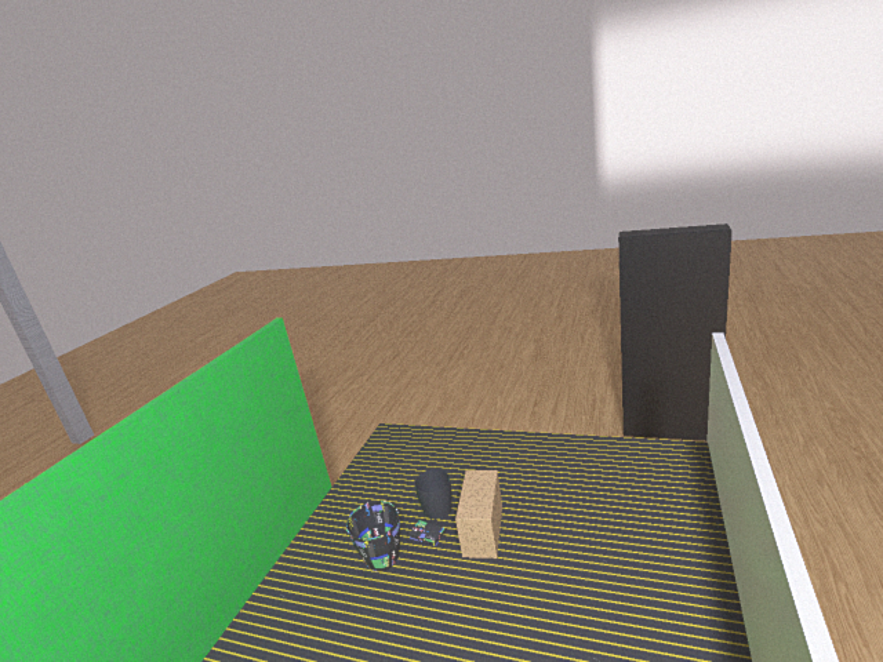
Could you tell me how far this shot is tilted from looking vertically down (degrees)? 68
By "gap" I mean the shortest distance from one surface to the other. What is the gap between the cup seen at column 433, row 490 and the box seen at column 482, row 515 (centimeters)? 3.5
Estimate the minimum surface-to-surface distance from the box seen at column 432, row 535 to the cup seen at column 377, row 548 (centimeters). 2.9
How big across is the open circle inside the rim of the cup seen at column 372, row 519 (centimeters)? 9.5
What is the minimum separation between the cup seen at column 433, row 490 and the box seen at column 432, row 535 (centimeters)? 2.0
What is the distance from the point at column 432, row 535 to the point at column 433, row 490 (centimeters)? 12.1
